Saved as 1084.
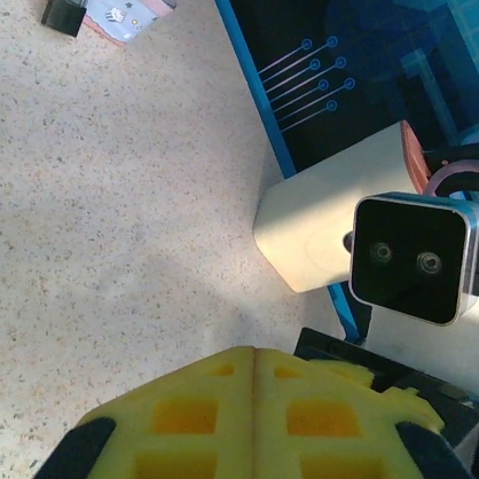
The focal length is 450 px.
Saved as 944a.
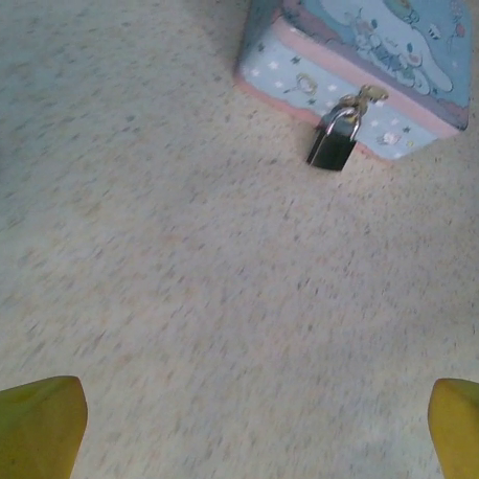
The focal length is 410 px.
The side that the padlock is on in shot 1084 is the left.
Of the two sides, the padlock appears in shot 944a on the right.
